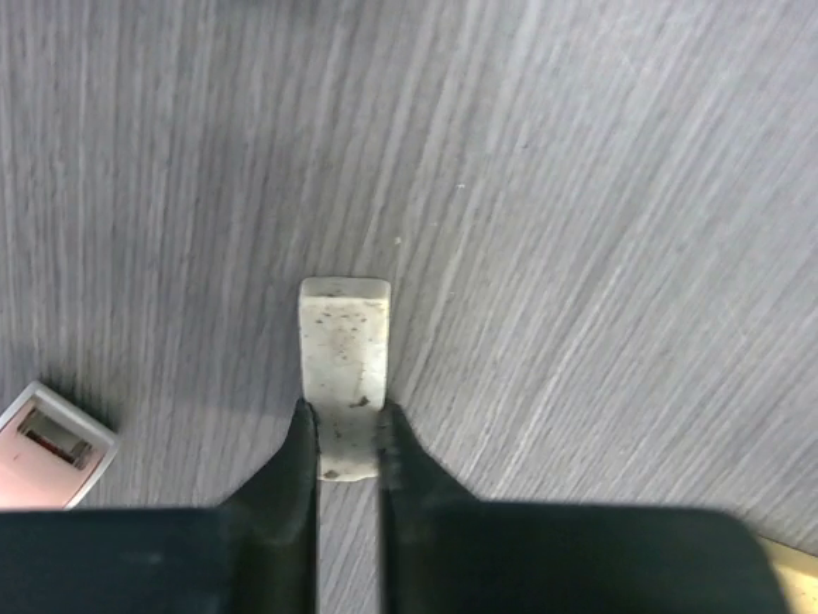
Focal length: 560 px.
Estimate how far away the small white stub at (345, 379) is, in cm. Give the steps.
True span ≈ 2.0 cm
Edges: (302, 379), (385, 379)
Span in pixels = 385 − 302 = 83 px
Depth = focal length × true span / span in pixels = 560 × 2.0 / 83 = 13.5 cm
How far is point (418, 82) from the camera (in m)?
0.109
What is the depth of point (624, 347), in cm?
14.0
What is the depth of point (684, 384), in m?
0.145
